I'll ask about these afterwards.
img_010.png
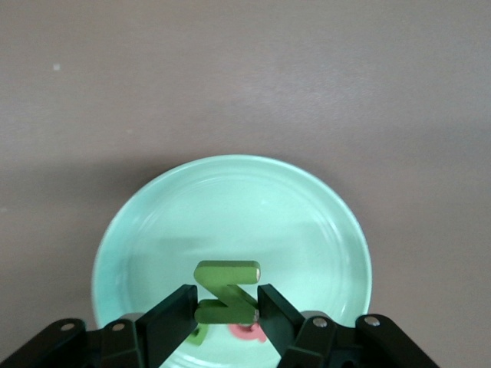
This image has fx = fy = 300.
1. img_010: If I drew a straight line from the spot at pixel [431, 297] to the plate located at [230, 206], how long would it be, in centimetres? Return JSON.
{"result_cm": 18.8}
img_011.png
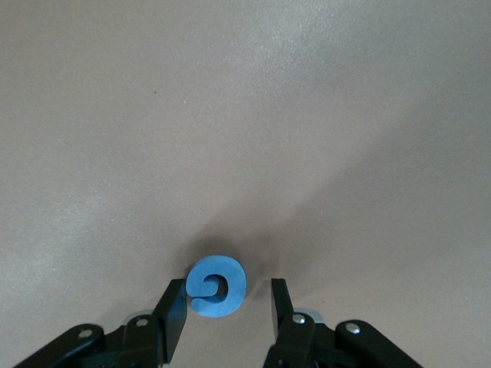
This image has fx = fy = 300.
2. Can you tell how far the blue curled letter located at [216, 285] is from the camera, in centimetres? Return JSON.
{"result_cm": 15.6}
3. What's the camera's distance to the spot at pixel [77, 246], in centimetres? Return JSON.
{"result_cm": 16.1}
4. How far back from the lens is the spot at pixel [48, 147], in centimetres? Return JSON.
{"result_cm": 15.4}
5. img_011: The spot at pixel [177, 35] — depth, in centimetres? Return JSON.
{"result_cm": 14.9}
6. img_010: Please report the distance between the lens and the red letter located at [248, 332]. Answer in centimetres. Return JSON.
{"result_cm": 23.1}
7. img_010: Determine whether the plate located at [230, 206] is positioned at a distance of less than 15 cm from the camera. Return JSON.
{"result": false}
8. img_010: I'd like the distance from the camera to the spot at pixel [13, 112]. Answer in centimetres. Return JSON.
{"result_cm": 20.5}
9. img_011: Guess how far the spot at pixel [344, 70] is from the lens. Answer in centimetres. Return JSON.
{"result_cm": 15.2}
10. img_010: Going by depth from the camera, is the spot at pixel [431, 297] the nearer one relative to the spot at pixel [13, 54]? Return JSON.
{"result": false}
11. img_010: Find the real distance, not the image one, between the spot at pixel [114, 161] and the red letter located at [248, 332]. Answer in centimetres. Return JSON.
{"result_cm": 16.5}
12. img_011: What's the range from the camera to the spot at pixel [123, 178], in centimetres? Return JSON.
{"result_cm": 15.7}
